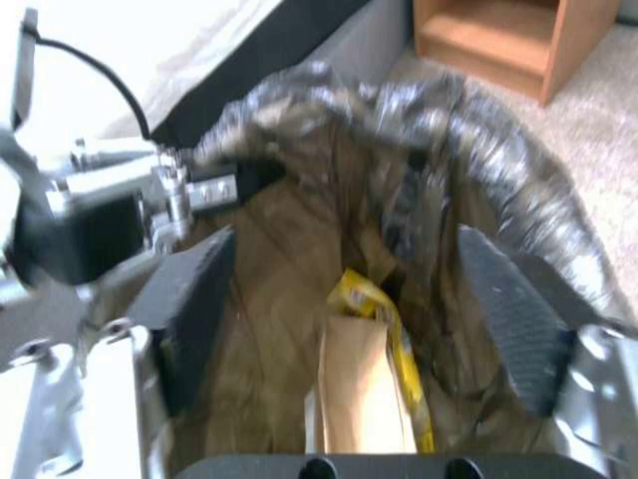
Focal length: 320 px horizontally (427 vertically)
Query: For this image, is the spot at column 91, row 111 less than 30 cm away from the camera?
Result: nope
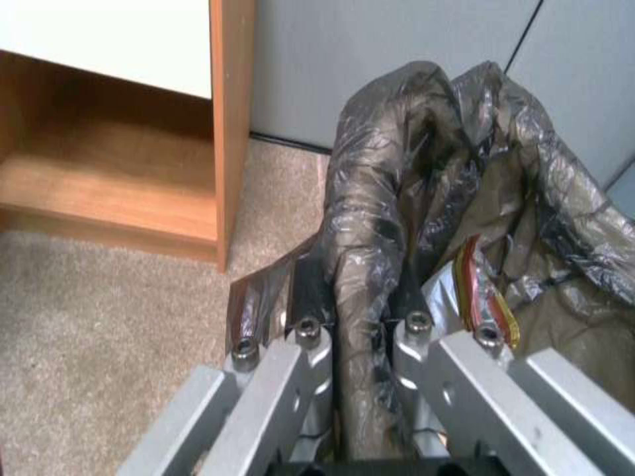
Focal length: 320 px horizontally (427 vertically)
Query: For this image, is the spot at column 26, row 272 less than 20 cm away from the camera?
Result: nope
